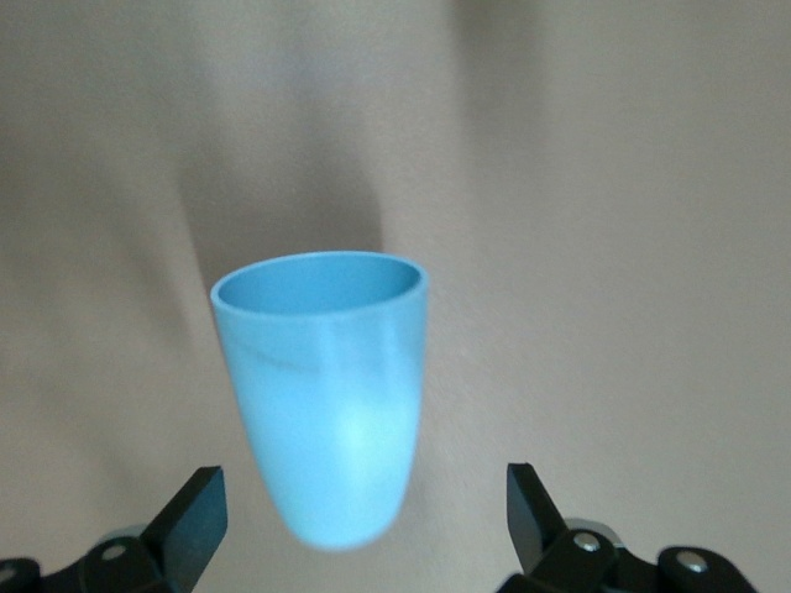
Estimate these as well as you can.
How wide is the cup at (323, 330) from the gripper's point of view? Approximately 6.6 cm.
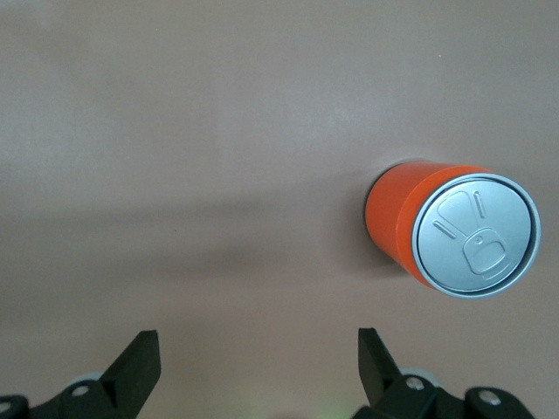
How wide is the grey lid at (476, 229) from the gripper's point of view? Approximately 16.4 cm.
